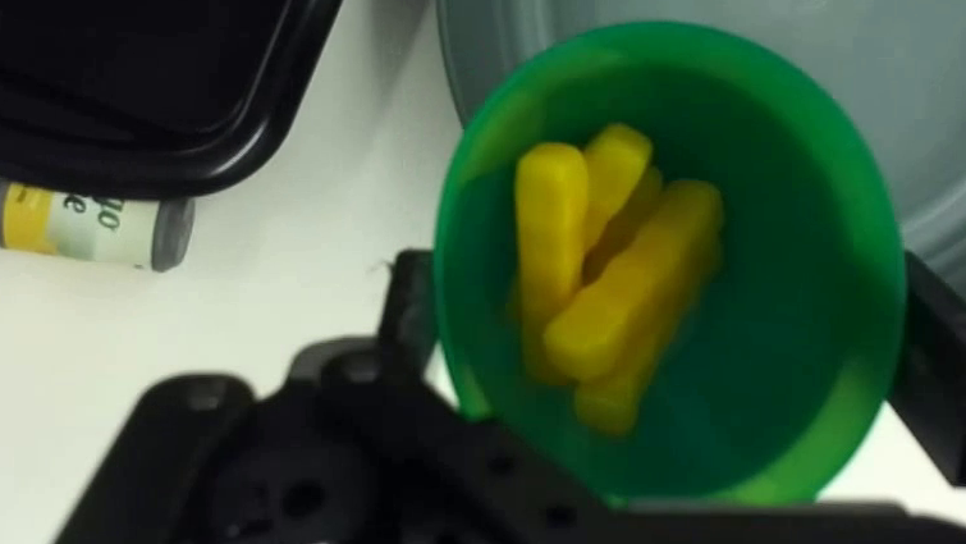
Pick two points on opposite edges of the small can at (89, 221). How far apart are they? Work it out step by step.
Real size ≈ 2.0 cm
Endpoints: (85, 259), (92, 196)
Size in the image = sqrt((92 - 85)^2 + (259 - 196)^2) = 63 px
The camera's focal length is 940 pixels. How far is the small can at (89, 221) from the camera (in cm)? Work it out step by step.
Depth = focal length * real size / size in the image = 940 * 2.0 / 63 = 29.8 cm
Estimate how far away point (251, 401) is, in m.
0.115
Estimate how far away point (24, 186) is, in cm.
27.1
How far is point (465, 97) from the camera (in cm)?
29.5
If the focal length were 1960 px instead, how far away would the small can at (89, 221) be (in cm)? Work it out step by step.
Depth = focal length * real size / size in the image = 1960 * 2.0 / 63 = 62.2 cm
